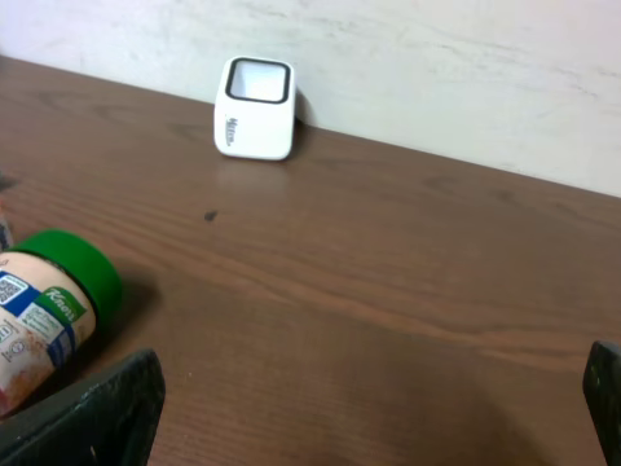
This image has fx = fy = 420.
Prompt: What is the distance that the fingertips are from the jar at x=38, y=297, in cm?
Response: 20.4

